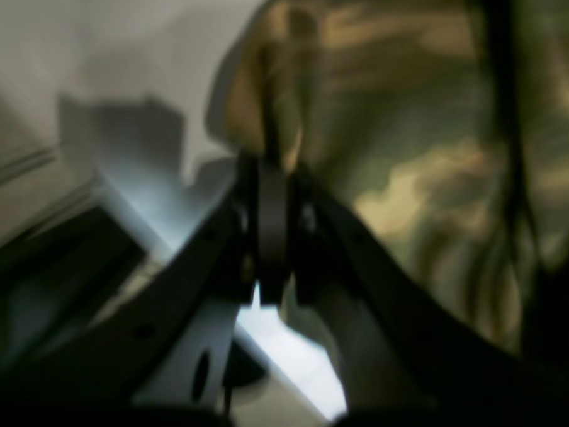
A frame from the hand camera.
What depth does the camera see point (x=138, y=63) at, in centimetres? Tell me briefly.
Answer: The distance between the lens and point (x=138, y=63) is 11.6 cm.
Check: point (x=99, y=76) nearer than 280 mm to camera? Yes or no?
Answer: Yes
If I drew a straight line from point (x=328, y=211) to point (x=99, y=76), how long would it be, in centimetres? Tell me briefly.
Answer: Taking depth into account, point (x=328, y=211) and point (x=99, y=76) are 9.2 cm apart.
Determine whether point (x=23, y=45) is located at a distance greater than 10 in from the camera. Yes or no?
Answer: No
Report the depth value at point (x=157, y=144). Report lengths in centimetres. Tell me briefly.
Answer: Point (x=157, y=144) has a depth from the camera of 12.8 cm.
